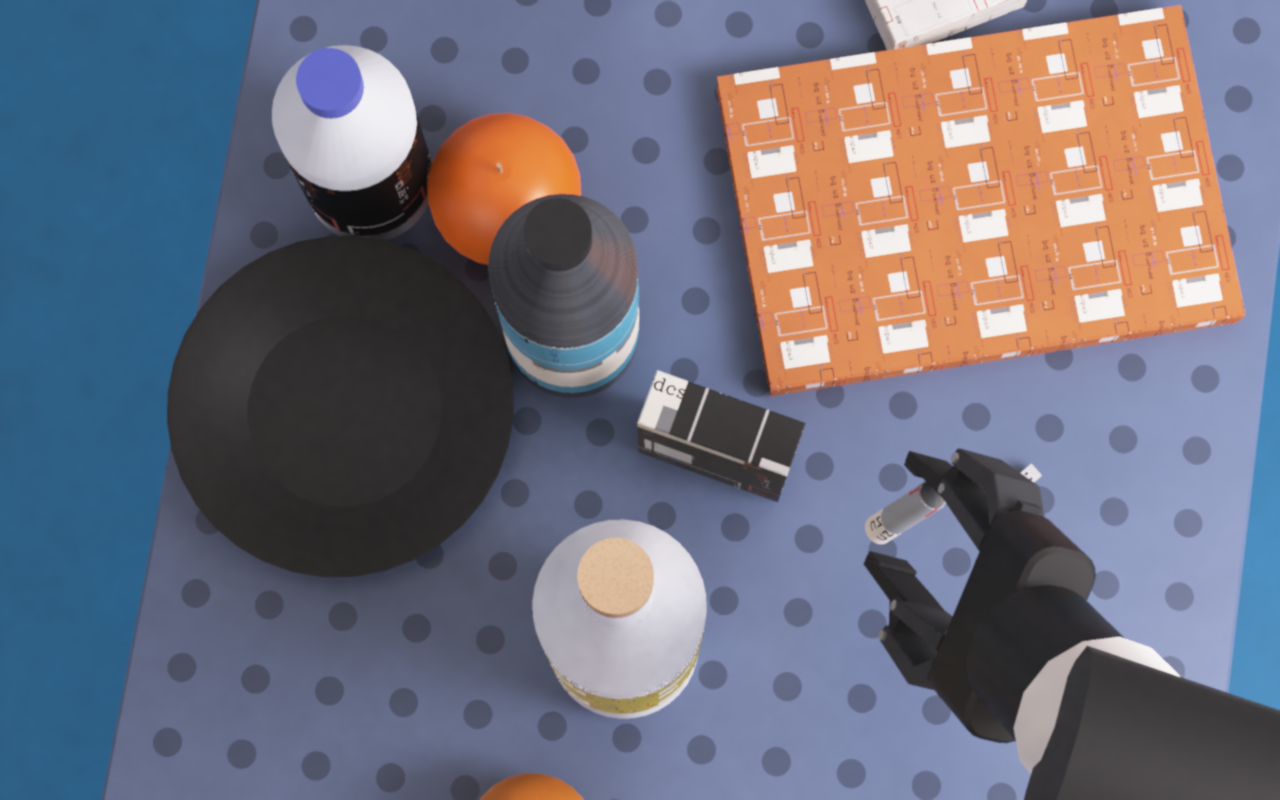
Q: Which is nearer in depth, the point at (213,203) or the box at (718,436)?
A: The box at (718,436).
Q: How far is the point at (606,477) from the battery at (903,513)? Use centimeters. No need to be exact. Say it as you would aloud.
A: Twenty centimetres.
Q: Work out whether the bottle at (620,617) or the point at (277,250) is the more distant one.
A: The point at (277,250).
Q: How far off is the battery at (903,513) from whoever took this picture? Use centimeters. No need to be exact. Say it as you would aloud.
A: One hundred fifteen centimetres.
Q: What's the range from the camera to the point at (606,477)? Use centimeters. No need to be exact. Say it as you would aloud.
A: One hundred thirty centimetres.
